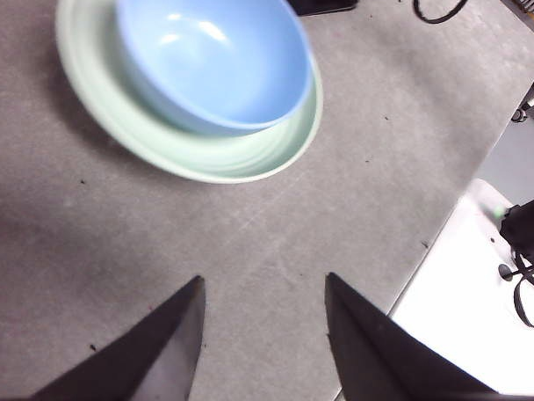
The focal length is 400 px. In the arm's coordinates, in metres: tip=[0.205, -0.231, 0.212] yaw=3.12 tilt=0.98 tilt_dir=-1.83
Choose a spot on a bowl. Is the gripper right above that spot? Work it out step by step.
Bowl: pixel (212, 50)
Going straight down, the gripper lands at: (178, 379)
Offset right in the image ≈ -0.009 m (measured parallel to the ground, though from here the point appears right of the landing spot)
Offset up in the image ≈ 0.263 m
Image right, in the arm's axes = (cos(yaw), sin(yaw)) = (cos(3.12), sin(3.12)) = (-1.000, 0.022)
Image up, in the arm's axes = (-sin(yaw), cos(yaw)) = (-0.022, -1.000)
Move = offset right · image right + offset up · image up = -0.009 · (-1.000, 0.022) + 0.263 · (-0.022, -1.000) = (0.003, -0.263) m
New position = tip + move = (0.205, -0.231) + (0.003, -0.263) = (0.208, -0.494) m
Distance to move = √(0.003² + (-0.263)²) = 0.263 m
Lined up (within 0.02 m)? 0.263 ≥ 0.02, so no
